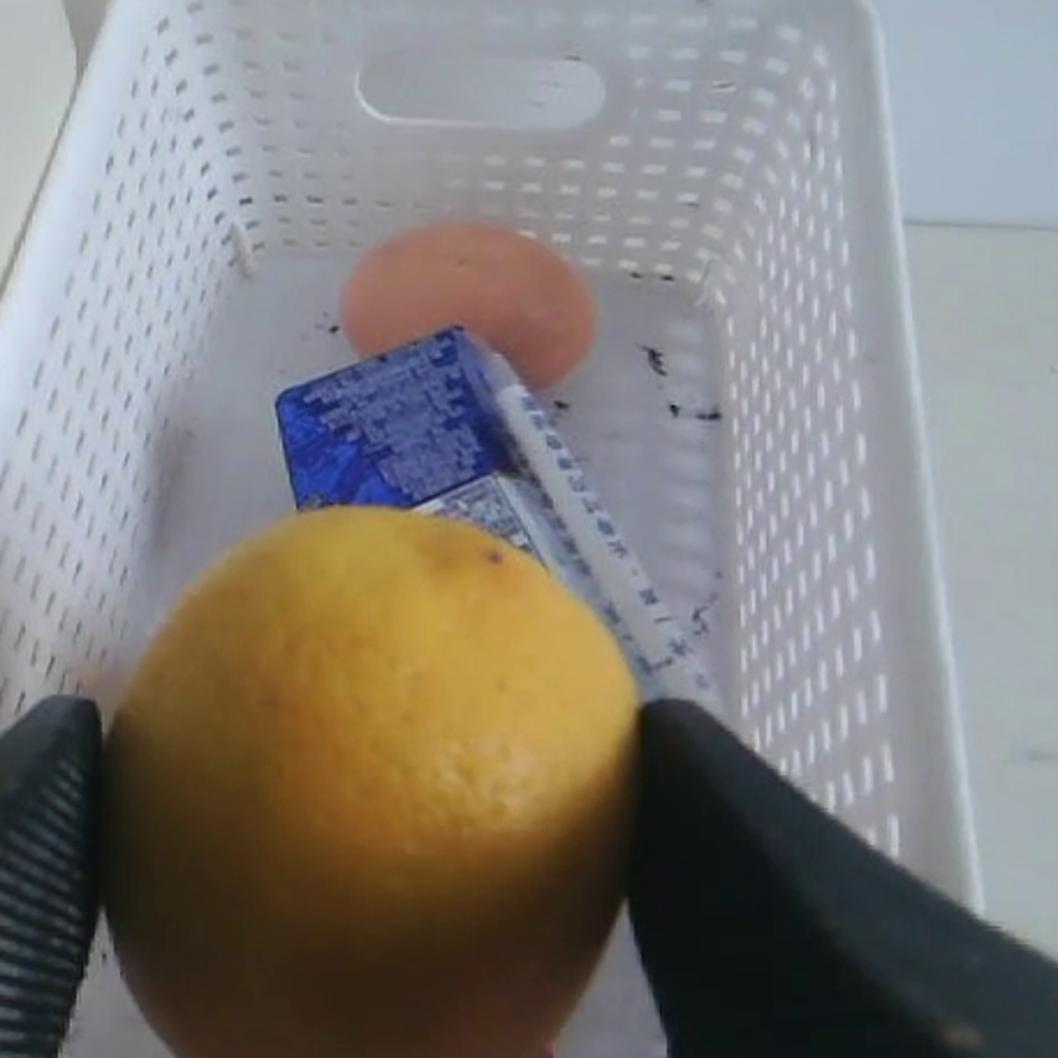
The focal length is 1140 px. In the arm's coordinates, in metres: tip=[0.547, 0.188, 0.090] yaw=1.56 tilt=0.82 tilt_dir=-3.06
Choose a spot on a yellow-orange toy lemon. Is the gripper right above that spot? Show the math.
Yellow-orange toy lemon: at (366, 721)
Going straight down, the gripper lands at: (376, 786)
Offset right in the picture: about 0.001 m
Offset up in the picture: about -0.001 m
Picture right, in the arm's axes = (cos(yaw), sin(yaw)) = (cos(1.56), sin(1.56)) = (0.011, 1.000)
Picture up, in the arm's axes = (-sin(yaw), cos(yaw)) = (-1.000, 0.011)
Move = offset right * picture right + offset up * picture up = 0.001 * (0.011, 1.000) + (-0.001) * (-1.000, 0.011) = (0.001, 0.001) m
Target = tip + move = (0.547, 0.188) + (0.001, 0.001) = (0.548, 0.189) m
Length of the move = sqrt(0.001^2 + 0.001^2) = 0.001 m
Lined up (within 0.02 m)? 0.001 < 0.02, so yes
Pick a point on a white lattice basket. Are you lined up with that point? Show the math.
White lattice basket: at (783, 417)
Going straight down, the gripper lands at: (376, 786)
Offset right in the picture: about 0.074 m
Offset up in the picture: about 0.085 m
Picture right, in the arm's axes = (cos(yaw), sin(yaw)) = (cos(1.56), sin(1.56)) = (0.011, 1.000)
Picture up, in the arm's axes = (-sin(yaw), cos(yaw)) = (-1.000, 0.011)
Move = offset right * picture right + offset up * picture up = 0.074 * (0.011, 1.000) + 0.085 * (-1.000, 0.011) = (-0.084, 0.075) m
Target = tip + move = (0.547, 0.188) + (-0.084, 0.075) = (0.463, 0.263) m
Length of the move = sqrt((-0.084)^2 + 0.075^2) = 0.113 m
Lined up (within 0.02 m)? 0.113 >= 0.02, so no
